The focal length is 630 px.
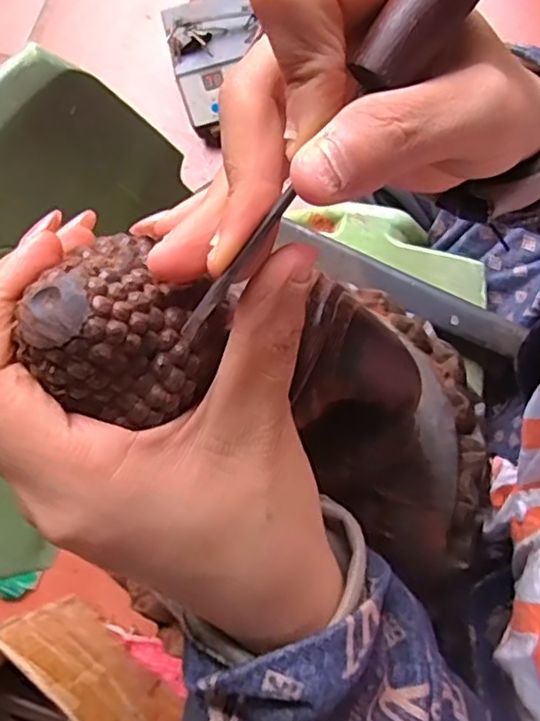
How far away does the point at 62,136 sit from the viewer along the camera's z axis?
14.92 inches

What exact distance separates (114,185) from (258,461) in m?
0.31

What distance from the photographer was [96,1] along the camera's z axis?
34.80 inches

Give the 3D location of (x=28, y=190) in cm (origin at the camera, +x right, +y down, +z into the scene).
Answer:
(-14.0, -10.3, 37.7)

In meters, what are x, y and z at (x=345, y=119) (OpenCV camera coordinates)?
(0.017, -0.056, 0.136)

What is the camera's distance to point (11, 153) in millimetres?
357

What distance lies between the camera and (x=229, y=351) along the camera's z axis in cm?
16.9

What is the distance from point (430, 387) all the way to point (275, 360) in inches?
9.20

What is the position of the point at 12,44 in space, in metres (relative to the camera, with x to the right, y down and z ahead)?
(-0.382, -0.475, 0.918)

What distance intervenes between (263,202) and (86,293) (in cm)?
4.5

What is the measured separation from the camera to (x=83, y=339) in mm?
151

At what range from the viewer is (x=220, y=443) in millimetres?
178

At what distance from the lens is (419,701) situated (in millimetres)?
245

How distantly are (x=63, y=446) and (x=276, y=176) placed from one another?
3.11 inches

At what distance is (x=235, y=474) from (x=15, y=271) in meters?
0.08

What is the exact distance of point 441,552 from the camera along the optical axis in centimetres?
33.1

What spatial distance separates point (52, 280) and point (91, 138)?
0.917 feet

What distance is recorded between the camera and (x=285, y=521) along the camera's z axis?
7.42 inches
